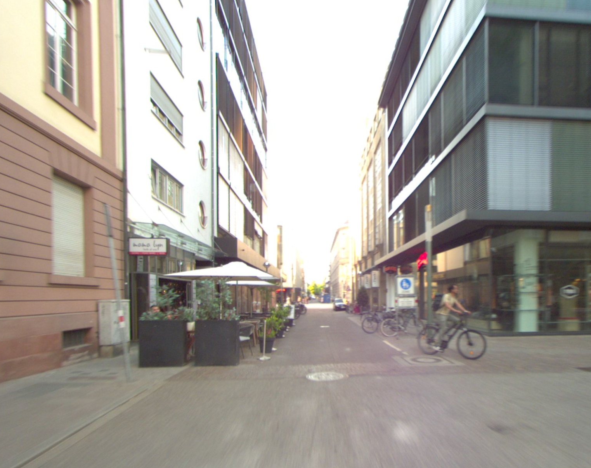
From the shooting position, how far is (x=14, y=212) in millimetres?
7371

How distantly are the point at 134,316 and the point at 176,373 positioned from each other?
554 cm

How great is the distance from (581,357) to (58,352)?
1225 centimetres

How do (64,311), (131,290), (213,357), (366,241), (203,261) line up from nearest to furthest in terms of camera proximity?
1. (213,357)
2. (64,311)
3. (131,290)
4. (203,261)
5. (366,241)

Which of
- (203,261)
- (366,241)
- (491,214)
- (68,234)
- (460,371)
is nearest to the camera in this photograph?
(460,371)

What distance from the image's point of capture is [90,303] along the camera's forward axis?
914 cm

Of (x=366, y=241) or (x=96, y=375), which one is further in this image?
(x=366, y=241)

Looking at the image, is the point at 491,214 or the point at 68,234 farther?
the point at 491,214

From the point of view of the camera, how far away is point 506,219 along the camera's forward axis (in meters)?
10.5

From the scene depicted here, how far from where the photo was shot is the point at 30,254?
7.61 m

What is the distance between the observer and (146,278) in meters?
12.2

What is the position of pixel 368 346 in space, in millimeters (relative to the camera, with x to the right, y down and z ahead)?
(2456, 3649, 10970)

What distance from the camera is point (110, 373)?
787 centimetres

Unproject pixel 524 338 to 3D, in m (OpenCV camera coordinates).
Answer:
(7.79, 3.45, 10.49)

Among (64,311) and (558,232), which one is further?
(558,232)

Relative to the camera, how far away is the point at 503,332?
1134 centimetres

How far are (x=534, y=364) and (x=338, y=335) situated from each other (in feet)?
27.6

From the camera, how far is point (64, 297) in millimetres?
8328

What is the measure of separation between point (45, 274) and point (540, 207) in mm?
13816

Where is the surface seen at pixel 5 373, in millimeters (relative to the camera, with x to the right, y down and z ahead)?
(-4870, 2440, 6614)

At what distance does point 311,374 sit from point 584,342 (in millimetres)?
9393

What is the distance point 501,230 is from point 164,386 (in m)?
10.8

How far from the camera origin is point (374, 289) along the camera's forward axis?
1352 inches
